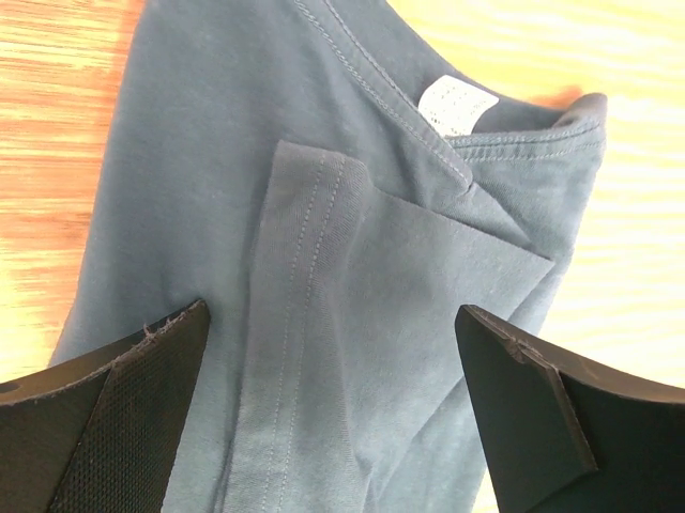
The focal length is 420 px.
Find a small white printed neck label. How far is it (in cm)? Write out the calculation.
Pixel: (451, 104)
Opposite edges: (431, 85), (476, 122)
Apparent size = √((476 - 431)² + (122 - 85)²) = 58 px
Actual size ≈ 2.3 cm
Distance from the camera = focal length · actual size / apparent size = 420 · 2.3 / 58 = 16.7 cm
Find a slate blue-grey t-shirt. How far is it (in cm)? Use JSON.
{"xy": [282, 187], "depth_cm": 14.3}
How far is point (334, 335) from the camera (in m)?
0.158
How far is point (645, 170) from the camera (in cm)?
20.9
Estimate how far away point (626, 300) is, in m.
0.223
